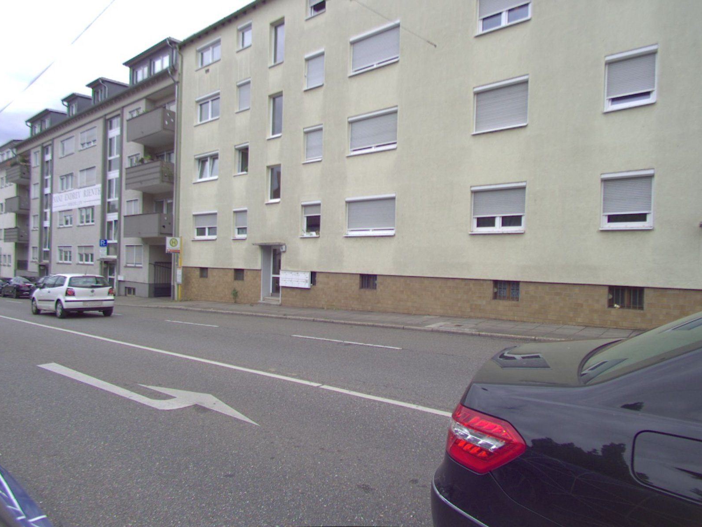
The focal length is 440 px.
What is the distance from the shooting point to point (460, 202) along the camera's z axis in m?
13.4

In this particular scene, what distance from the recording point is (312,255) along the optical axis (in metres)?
17.3

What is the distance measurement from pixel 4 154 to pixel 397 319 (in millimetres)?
53484

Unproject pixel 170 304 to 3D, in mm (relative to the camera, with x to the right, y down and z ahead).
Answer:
(-9249, 2031, 22452)

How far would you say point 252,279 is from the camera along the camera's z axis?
19681 millimetres

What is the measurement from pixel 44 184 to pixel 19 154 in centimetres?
721

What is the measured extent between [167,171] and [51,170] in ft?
68.6

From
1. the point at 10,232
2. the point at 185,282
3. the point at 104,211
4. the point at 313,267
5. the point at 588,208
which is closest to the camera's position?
the point at 588,208

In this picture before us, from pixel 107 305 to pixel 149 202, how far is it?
14377 millimetres

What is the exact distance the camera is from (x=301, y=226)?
17750 millimetres

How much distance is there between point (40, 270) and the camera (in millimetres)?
37736

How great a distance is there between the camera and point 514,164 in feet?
40.6

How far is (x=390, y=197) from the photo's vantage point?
49.2 feet

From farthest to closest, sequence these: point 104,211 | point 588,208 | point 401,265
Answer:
point 104,211, point 401,265, point 588,208

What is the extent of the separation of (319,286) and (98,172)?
22426 mm

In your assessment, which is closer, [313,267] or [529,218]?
[529,218]

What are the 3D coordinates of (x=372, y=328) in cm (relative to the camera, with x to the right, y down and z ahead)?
(61, 176, 1214)

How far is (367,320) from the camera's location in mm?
13559

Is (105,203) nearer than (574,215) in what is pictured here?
No

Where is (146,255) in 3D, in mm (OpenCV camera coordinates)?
(-12076, -453, 25848)

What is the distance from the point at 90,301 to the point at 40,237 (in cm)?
3079

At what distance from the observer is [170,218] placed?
2376 centimetres

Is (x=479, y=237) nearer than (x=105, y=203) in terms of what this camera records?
Yes
